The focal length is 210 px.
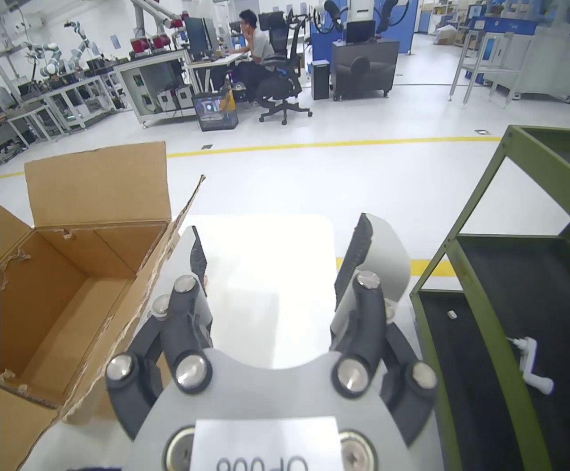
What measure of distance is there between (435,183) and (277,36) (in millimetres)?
3206

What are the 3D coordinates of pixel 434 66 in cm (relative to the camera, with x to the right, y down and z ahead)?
(296.7, -298.5, 364.9)

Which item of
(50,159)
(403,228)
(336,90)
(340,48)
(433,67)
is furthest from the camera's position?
(433,67)

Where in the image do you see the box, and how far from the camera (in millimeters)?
(97, 192), 339 millimeters

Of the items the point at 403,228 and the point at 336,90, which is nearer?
the point at 403,228

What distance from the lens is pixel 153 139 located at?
2.82m

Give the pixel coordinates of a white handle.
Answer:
(531,366)

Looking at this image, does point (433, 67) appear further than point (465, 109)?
Yes

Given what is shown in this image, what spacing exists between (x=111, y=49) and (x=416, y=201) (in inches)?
254.75

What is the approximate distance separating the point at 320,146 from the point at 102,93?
4726mm

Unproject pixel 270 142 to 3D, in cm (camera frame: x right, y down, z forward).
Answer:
(-6.0, -91.0, 229.1)

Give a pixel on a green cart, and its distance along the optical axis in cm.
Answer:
(490,276), 52.1 cm

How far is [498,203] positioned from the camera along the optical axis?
1.25 m

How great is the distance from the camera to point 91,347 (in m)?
0.36

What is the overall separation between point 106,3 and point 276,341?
6816mm

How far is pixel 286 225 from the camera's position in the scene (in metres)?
0.51

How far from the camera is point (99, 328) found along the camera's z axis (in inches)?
15.16

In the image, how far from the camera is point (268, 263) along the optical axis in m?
0.44

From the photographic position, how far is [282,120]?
2.69 meters

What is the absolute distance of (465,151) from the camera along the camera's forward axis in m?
1.71
